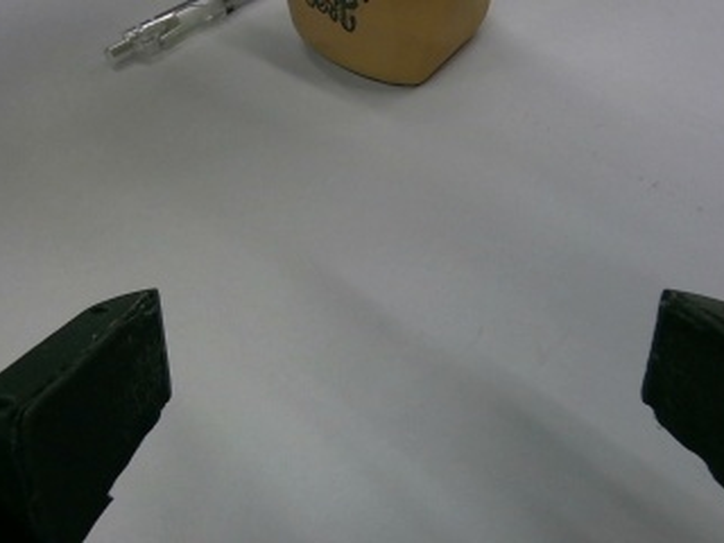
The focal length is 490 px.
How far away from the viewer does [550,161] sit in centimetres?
17.3

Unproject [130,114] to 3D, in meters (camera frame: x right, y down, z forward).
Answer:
(-0.102, -0.069, 0.214)

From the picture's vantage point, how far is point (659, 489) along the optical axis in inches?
4.68

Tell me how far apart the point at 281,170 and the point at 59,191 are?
0.092 metres

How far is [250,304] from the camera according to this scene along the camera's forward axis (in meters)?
0.159

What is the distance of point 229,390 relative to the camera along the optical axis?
0.476 ft

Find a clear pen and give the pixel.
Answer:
(177,28)

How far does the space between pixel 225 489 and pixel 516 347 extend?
90 millimetres

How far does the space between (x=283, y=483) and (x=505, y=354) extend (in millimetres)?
71

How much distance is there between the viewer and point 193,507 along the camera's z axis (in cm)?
13.0

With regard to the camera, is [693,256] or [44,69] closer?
[693,256]

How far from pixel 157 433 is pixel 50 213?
0.106m

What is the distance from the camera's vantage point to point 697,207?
6.18 inches

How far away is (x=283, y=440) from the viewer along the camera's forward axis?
5.35 inches

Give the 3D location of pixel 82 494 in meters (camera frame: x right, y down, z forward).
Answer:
(-0.038, 0.030, 0.066)

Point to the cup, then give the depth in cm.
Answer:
(392, 37), 17.8 cm

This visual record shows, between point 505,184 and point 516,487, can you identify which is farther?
point 505,184

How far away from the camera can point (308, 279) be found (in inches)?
6.34
